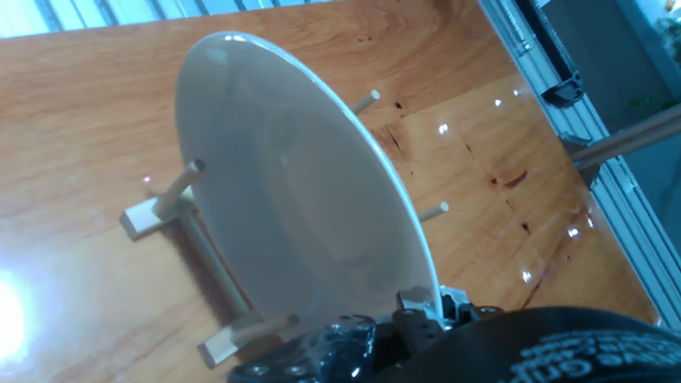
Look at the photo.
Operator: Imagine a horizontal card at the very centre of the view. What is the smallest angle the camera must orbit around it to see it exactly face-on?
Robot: 40°
